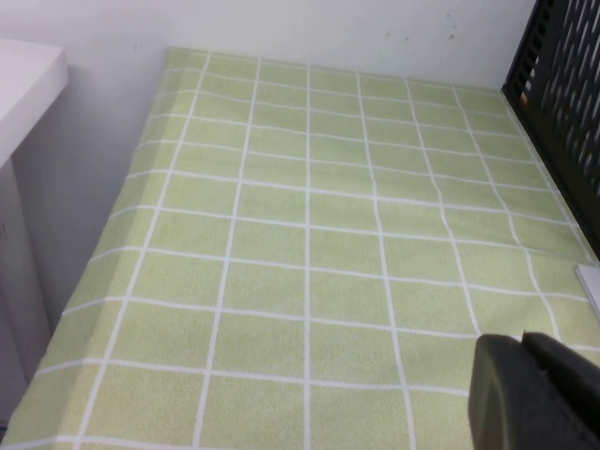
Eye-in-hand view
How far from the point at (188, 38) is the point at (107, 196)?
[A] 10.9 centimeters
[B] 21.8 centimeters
B

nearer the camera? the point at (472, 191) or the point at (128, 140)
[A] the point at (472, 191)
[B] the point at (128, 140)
A

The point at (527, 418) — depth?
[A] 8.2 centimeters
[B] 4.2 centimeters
A

